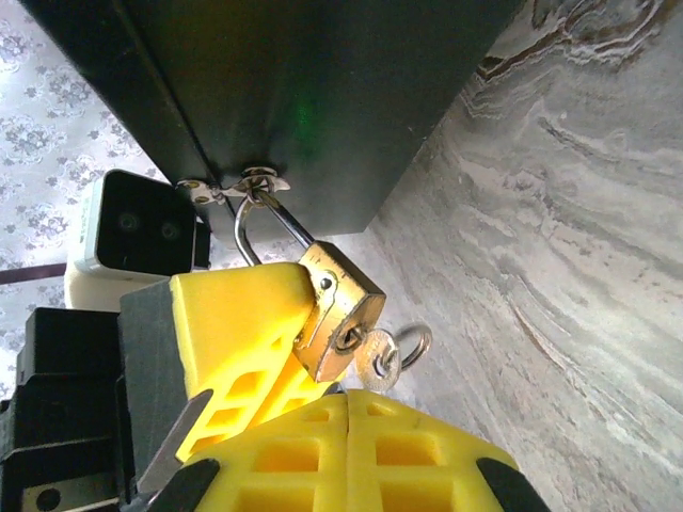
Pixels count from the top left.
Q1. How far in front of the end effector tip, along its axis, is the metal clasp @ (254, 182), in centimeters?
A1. 7.3 centimetres

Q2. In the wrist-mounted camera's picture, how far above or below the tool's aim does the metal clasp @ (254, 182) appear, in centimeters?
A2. 3.2 centimetres up

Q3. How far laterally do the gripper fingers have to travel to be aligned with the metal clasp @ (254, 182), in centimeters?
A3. 3.2 centimetres left

